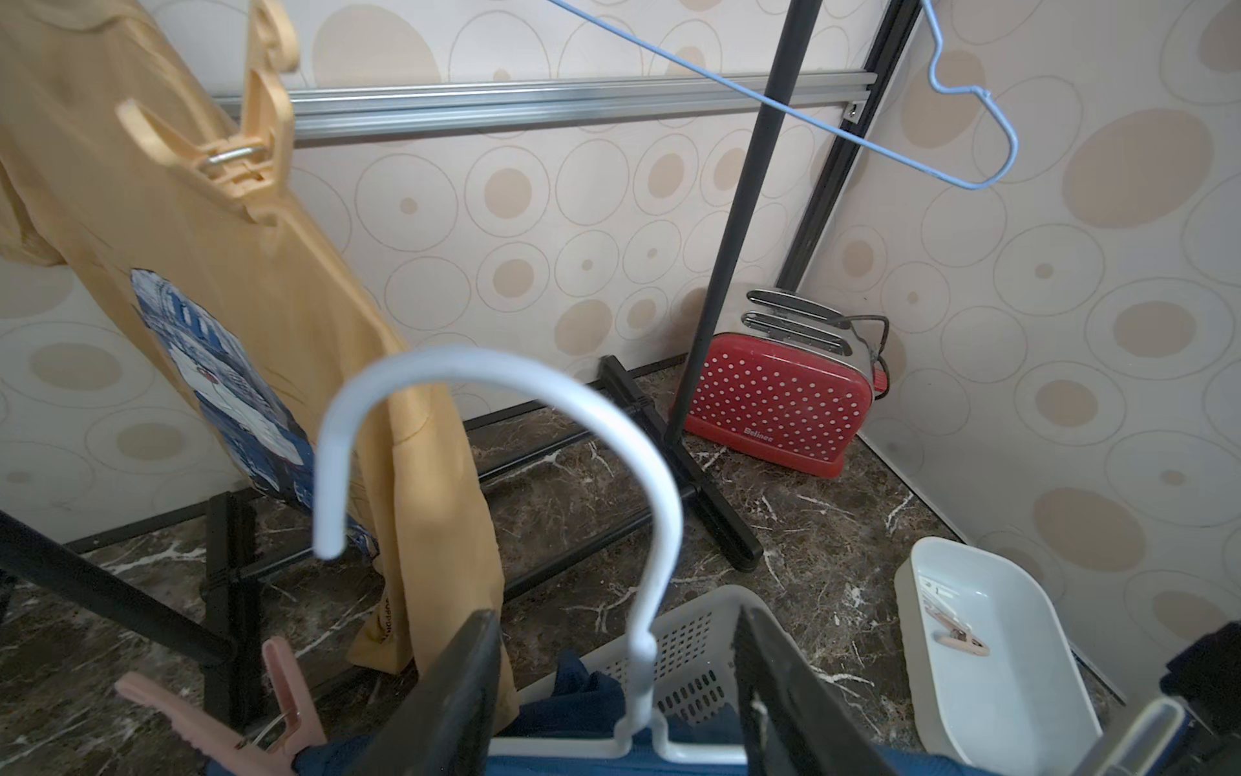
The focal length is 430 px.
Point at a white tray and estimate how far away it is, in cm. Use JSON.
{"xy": [1007, 706], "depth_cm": 49.9}
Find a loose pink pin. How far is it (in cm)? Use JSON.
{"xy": [962, 638], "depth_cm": 53.8}
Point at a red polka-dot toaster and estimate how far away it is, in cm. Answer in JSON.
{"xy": [772, 403], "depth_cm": 62.1}
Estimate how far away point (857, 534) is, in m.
0.629
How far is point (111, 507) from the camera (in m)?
0.534
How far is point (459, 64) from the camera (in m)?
0.413
